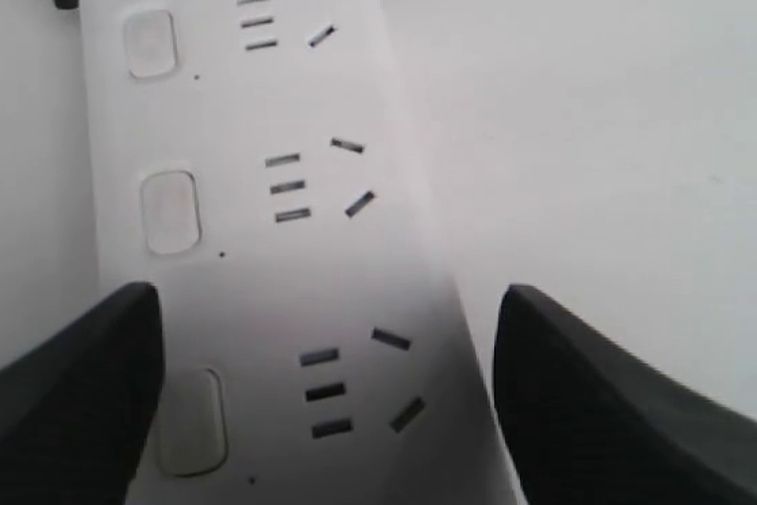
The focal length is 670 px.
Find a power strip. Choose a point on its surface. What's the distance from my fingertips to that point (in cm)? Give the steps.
Where the fingertips would meet: at (328, 366), depth ≈ 12.0 cm
Power strip: at (259, 183), depth ≈ 14.4 cm
Ahead = object depth - fingertip depth = 14.4 - 12.0 = 2.4 cm
Right of the fingertips ≈ -1.5 cm
Down from the fingertips ≈ -3.3 cm
Total distance = sqrt(ahead^2 + right^2 + down^2) = sqrt(2.4^2 + (-1.5)^2 + (-3.3)^2) = 4.3 cm
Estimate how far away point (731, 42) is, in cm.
18.4
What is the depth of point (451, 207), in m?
0.170
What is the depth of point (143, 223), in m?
0.143
